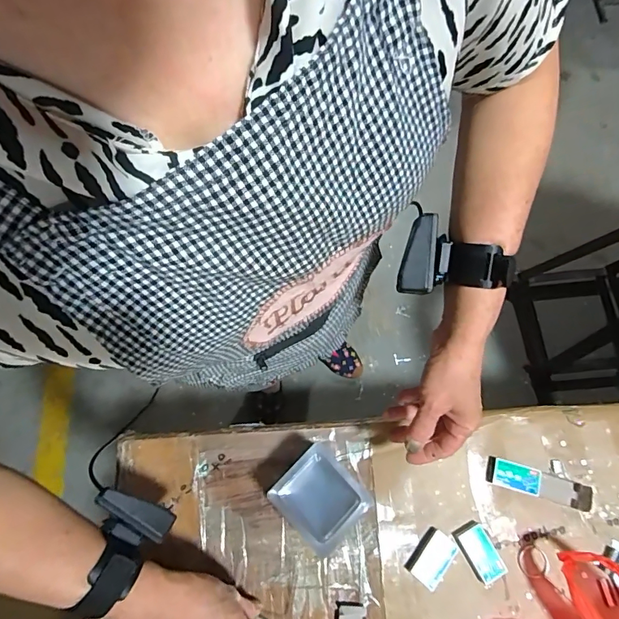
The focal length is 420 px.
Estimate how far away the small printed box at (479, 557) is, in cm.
45.1
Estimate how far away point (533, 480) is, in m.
0.464
